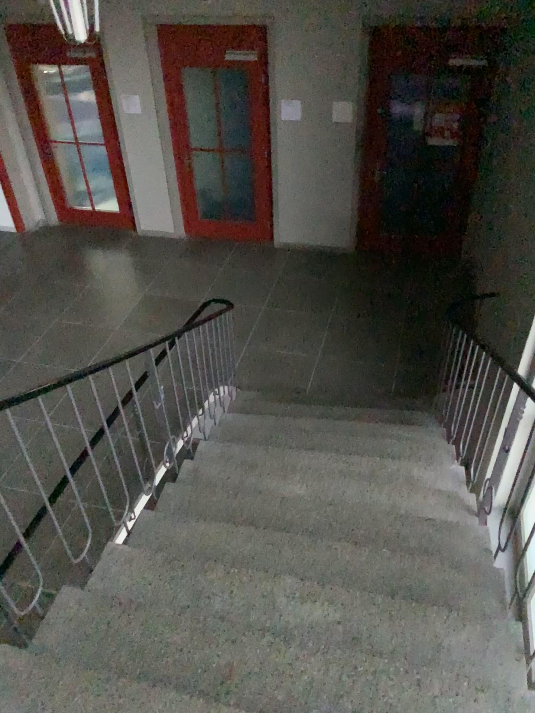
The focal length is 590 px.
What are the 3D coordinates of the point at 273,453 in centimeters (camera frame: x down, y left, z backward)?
(65, -4, -364)

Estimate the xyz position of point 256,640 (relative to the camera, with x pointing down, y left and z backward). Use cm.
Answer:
(98, 3, -197)

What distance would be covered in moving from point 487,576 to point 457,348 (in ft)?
6.91

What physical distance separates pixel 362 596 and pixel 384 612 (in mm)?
113

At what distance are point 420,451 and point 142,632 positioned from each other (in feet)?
7.60

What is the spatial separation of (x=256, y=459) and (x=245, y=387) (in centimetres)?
139

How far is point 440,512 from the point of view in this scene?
297cm

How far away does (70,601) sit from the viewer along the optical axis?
81.7 inches

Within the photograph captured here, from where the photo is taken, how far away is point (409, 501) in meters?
3.08

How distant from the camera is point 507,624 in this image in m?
2.19

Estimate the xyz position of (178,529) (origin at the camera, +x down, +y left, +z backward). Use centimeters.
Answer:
(81, 40, -266)

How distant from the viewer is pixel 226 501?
2.97 m

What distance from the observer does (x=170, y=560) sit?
2.41m

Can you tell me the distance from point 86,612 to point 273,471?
1526 mm

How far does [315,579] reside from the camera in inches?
91.7

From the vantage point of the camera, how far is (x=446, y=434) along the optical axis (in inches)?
161

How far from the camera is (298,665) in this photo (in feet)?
6.13
